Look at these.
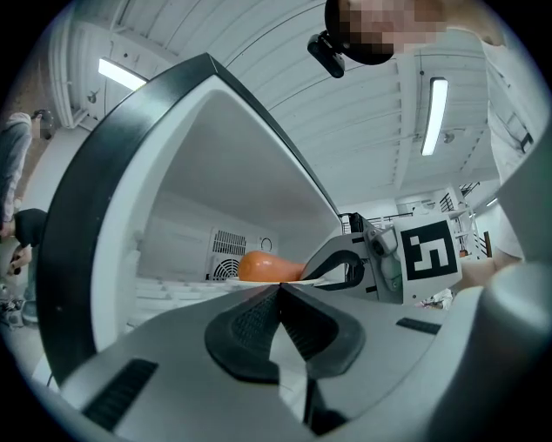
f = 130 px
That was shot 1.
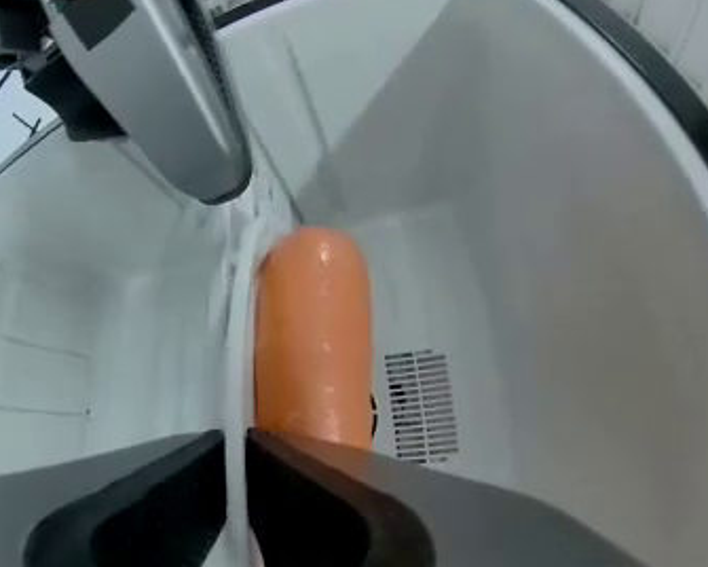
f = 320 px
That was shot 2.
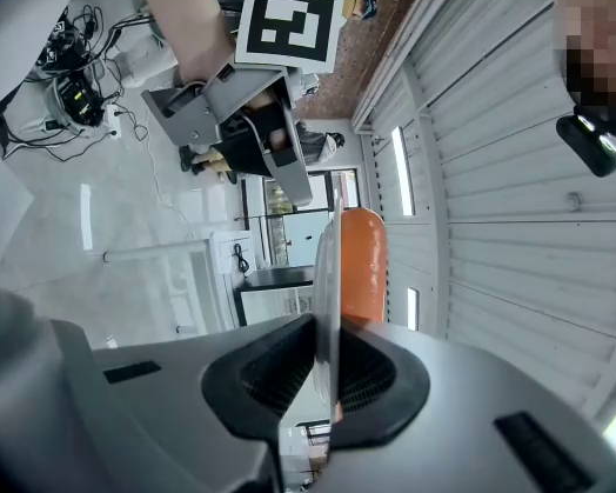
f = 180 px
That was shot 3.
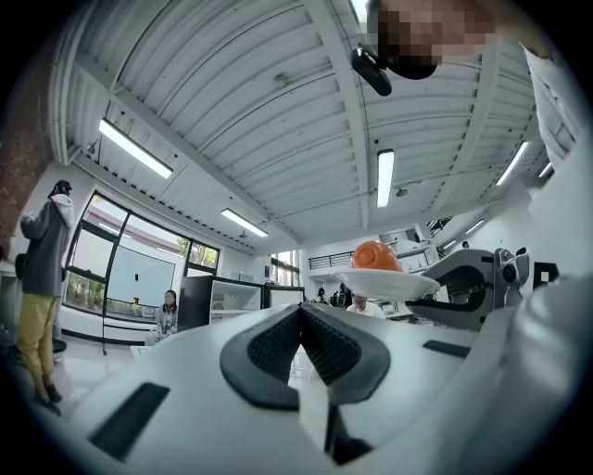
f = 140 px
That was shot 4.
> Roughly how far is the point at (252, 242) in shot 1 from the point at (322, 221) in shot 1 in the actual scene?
About 18.3 cm
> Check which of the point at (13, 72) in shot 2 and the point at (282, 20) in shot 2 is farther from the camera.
The point at (13, 72) in shot 2
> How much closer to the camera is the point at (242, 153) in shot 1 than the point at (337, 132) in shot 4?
129.6 cm
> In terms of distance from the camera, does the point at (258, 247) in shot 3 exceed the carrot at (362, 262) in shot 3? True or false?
True
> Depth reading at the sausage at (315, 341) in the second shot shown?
About 12.6 cm
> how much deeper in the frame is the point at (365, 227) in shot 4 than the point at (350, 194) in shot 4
About 83.8 cm
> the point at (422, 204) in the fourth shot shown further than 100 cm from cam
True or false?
True
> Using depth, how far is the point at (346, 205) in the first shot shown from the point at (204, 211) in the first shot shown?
About 344.3 cm
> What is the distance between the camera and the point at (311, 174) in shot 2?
About 23.2 cm
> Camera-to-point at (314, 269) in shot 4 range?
About 498.6 cm
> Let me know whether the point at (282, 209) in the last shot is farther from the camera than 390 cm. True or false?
False
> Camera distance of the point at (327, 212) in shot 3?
About 331.1 cm
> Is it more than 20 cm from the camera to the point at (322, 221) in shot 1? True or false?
True
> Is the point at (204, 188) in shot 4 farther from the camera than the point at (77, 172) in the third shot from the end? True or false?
True
